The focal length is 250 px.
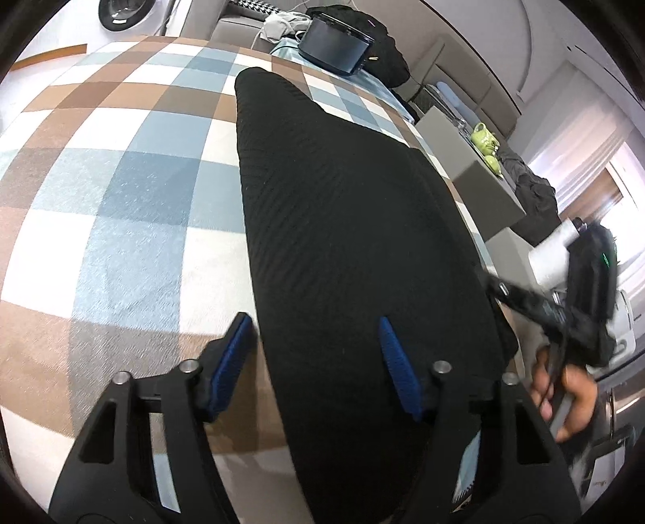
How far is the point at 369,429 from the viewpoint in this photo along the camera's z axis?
10.3 centimetres

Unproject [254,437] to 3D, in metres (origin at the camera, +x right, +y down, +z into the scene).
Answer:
(-0.034, 0.103, 0.105)

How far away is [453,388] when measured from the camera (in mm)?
59

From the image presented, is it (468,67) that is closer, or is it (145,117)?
(145,117)

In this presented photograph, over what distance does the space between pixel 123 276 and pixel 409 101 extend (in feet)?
8.969

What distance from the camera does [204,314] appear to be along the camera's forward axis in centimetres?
13.0

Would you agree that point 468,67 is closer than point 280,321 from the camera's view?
No

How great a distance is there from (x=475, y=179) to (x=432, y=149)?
194 mm

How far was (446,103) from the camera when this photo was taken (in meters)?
1.712

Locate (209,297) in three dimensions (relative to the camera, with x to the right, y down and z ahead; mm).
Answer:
(-64, 28, 136)

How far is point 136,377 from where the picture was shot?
0.092 metres

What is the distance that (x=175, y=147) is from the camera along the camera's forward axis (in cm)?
17.8

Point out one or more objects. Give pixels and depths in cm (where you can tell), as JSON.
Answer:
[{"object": "black ribbed knit garment", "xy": [350, 226]}, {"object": "black box", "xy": [335, 44], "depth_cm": 72.8}]

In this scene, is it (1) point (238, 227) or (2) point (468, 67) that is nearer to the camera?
(1) point (238, 227)

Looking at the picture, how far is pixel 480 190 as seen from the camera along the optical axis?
0.679 meters

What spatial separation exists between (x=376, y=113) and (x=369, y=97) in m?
0.101

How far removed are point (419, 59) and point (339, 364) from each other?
107.37 inches

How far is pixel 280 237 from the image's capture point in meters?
0.145
